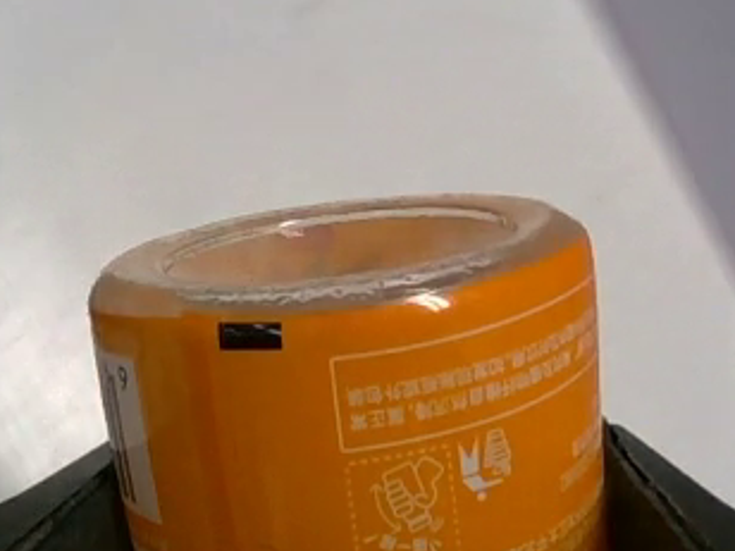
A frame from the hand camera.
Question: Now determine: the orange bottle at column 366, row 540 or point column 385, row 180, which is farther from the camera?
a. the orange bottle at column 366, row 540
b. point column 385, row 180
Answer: b.

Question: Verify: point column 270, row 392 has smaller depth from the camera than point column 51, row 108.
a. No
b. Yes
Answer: b.

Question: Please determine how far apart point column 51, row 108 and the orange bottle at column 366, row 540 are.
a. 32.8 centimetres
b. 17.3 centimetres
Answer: a.

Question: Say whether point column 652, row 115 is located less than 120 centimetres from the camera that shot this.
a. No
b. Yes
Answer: b.

